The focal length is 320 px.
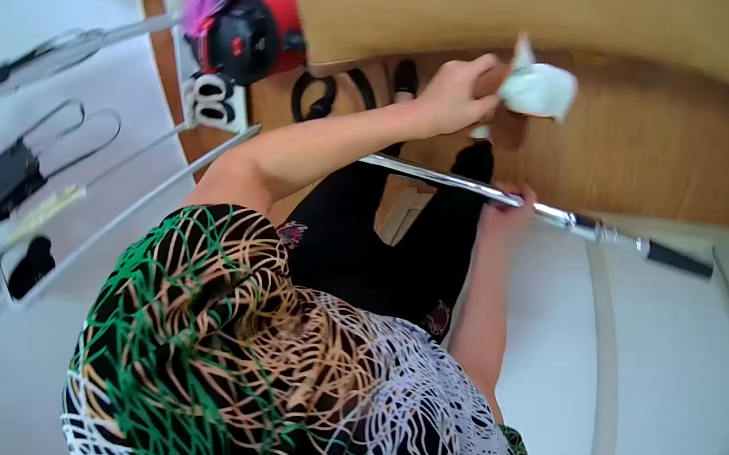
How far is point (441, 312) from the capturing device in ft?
1.776

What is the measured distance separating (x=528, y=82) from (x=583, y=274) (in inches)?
30.22

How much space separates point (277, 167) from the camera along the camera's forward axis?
0.319 meters

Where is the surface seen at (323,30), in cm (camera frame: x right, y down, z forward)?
(-7.9, -38.3, 54.3)

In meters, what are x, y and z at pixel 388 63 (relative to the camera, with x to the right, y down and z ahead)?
(0.087, -0.557, 0.996)

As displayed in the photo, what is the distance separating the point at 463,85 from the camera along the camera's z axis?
13.07 inches

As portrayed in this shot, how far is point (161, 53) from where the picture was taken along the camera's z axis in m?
1.259

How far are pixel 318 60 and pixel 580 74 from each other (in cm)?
82.2

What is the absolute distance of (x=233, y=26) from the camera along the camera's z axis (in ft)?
2.276

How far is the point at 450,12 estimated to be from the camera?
41.1cm

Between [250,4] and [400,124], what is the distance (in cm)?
76.1

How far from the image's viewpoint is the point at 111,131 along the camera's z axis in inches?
31.43

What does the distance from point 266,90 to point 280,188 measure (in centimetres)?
122.4

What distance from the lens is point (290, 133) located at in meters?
0.330

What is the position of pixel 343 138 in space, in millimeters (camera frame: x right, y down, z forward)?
(-22, -94, 333)

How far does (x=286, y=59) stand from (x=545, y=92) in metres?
0.771

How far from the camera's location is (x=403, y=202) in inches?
49.99

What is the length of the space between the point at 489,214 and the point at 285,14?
76.8 cm
